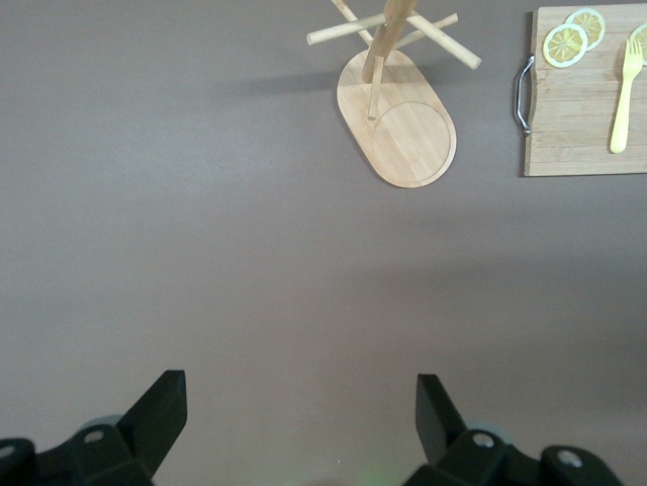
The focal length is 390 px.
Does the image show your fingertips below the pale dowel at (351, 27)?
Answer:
yes
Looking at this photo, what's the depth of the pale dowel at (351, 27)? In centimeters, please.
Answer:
35.0
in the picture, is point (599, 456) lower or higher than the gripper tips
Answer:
lower
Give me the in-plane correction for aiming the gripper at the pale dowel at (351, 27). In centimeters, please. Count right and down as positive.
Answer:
[+3.2, -24.2]
